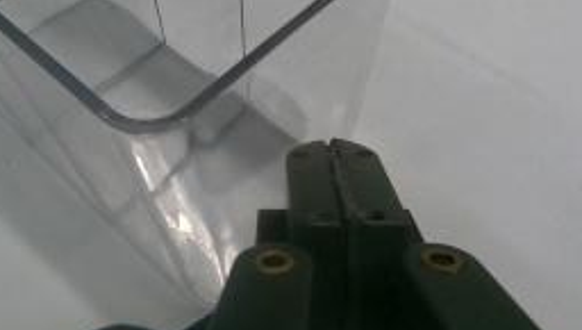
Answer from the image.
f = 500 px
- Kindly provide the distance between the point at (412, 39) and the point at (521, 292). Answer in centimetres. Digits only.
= 9.9
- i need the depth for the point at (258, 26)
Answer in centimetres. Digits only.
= 19.5
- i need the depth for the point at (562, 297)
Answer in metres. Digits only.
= 0.140
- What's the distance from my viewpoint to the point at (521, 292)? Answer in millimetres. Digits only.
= 140
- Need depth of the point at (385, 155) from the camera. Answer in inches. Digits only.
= 6.3
